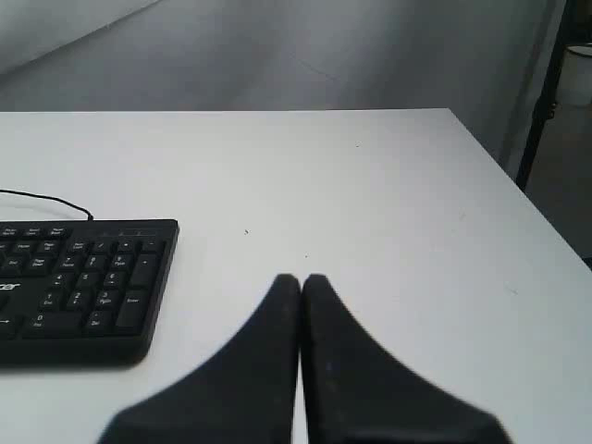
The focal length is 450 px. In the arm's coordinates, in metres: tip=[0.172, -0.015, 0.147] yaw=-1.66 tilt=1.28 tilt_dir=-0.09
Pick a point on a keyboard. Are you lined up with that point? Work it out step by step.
Keyboard: at (84, 282)
Going straight down, the gripper lands: below the picture
Error right in the picture ≈ -0.153 m
Error up in the picture ≈ 0.161 m
Picture right, in the arm's axes = (cos(yaw), sin(yaw)) = (cos(-1.66), sin(-1.66)) = (-0.089, -0.996)
Picture up, in the arm's axes = (-sin(yaw), cos(yaw)) = (0.996, -0.089)
Move = error right × picture right + error up × picture up = -0.153 × (-0.089, -0.996) + 0.161 × (0.996, -0.089) = (0.174, 0.138) m
Target = tip + move = (0.172, -0.015) + (0.174, 0.138) = (0.346, 0.123) m
Length of the move = √(0.174² + 0.138²) = 0.222 m
Lined up (within 0.02 m)? 0.222 ≥ 0.02, so no
